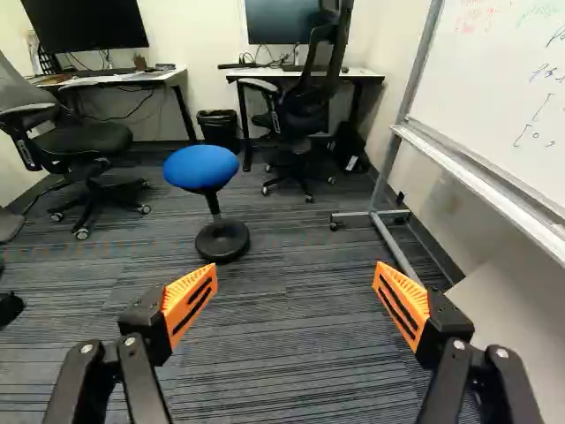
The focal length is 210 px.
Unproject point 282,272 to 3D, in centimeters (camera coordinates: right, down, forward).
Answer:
(-4.7, 28.5, 118.1)

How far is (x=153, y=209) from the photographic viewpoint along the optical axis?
5.193 ft

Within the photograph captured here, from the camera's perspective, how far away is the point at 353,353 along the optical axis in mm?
883

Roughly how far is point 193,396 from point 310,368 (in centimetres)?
44.9

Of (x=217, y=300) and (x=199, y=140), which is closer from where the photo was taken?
(x=217, y=300)

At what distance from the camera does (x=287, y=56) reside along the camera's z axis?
72.92 inches

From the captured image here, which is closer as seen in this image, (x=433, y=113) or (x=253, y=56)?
(x=433, y=113)

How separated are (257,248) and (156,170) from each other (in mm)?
1454

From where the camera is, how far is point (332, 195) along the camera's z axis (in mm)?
1752

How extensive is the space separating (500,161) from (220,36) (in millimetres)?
2175

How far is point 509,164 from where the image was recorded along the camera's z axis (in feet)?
1.852

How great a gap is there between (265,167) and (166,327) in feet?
6.781

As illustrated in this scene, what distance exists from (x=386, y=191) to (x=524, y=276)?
1112 mm

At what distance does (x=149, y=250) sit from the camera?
4.217 ft

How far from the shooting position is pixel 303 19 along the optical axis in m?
1.606

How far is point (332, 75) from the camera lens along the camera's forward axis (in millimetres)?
1235

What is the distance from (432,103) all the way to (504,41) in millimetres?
288

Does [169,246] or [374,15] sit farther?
[374,15]

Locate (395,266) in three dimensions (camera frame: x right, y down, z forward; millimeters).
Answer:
(613, 259, 1217)

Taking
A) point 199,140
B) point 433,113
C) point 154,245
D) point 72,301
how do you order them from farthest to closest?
point 199,140
point 154,245
point 72,301
point 433,113

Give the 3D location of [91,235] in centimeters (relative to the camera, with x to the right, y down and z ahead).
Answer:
(-131.8, 9.0, 137.1)

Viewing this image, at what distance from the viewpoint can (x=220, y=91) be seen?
6.693 ft

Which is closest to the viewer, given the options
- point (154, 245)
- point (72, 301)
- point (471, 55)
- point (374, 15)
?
point (471, 55)
